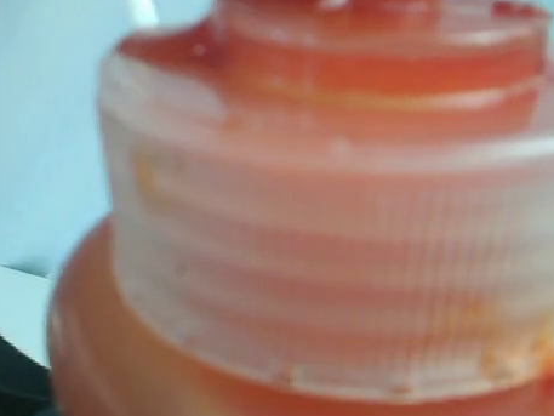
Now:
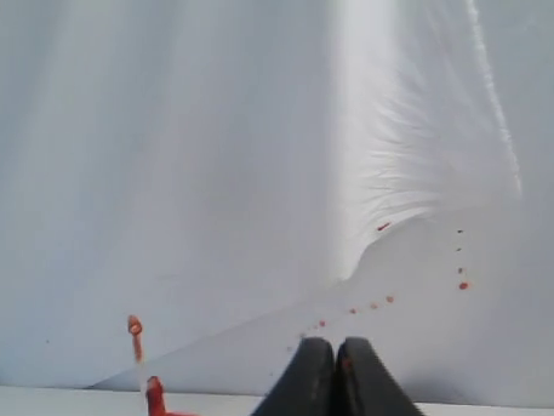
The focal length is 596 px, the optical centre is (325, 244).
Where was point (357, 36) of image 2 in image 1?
out of view
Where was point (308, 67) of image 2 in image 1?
out of view
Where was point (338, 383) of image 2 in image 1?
on the gripper
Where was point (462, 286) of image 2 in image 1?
out of view
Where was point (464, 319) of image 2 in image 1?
out of view
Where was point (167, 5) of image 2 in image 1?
out of view
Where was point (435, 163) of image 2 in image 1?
out of view
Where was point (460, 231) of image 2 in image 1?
out of view
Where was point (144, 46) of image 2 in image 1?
out of view
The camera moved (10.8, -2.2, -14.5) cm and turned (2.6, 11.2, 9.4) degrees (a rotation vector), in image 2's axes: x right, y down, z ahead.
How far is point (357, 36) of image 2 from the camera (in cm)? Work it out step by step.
Match in image 1: out of view, so can't triangulate
Depth by eye: about 53.8 cm
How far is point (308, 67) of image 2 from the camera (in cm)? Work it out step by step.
Match in image 1: out of view, so can't triangulate
Depth by eye: about 55.2 cm
